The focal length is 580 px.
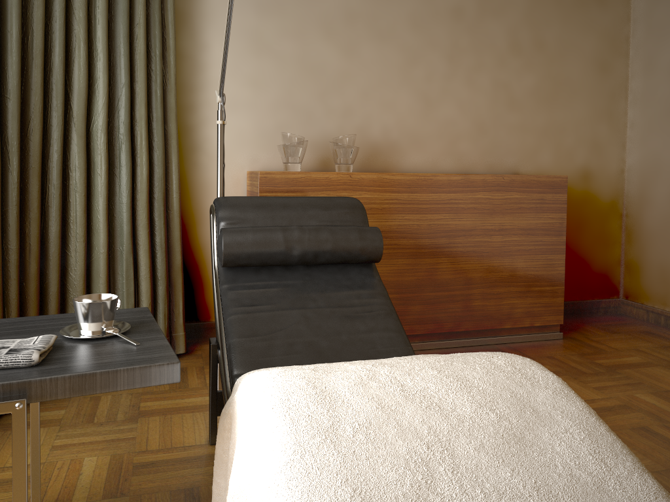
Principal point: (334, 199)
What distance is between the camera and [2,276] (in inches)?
82.6

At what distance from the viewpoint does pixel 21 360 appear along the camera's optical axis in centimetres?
107

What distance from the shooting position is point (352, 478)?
832mm

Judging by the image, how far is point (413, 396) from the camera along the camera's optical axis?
40.0 inches

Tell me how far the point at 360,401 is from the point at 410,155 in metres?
2.45

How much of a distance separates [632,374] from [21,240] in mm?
2638

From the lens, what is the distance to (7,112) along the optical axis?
6.77 ft

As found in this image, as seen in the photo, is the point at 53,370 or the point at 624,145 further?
the point at 624,145

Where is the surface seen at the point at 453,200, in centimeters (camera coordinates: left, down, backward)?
(-60, 1, -293)

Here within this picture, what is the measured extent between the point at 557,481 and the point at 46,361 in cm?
93

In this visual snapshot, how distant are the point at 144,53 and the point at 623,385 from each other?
253 cm

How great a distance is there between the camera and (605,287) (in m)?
3.76

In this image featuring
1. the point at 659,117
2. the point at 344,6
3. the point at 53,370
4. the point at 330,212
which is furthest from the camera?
the point at 659,117

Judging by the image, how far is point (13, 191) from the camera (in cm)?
208

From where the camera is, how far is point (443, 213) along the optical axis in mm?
2923

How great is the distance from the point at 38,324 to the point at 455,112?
260 cm

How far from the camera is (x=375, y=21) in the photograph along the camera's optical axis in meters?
3.24

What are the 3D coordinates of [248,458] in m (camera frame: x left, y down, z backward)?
(0.14, 0.43, -0.95)

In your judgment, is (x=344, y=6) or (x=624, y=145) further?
(x=624, y=145)

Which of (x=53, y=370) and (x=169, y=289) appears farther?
(x=169, y=289)

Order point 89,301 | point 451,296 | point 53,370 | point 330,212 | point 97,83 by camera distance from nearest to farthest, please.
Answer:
1. point 53,370
2. point 89,301
3. point 330,212
4. point 97,83
5. point 451,296

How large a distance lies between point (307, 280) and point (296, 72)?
151cm

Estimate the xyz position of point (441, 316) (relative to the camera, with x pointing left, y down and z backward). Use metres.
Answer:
(-0.54, 0.60, -2.94)
